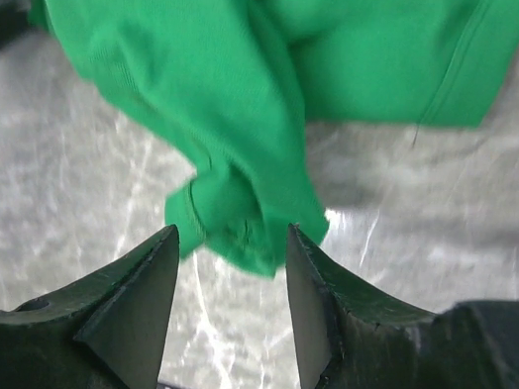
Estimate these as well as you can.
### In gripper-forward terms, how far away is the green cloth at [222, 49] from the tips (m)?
Still 0.074m.

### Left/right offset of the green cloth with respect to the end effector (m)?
About 0.005m left.

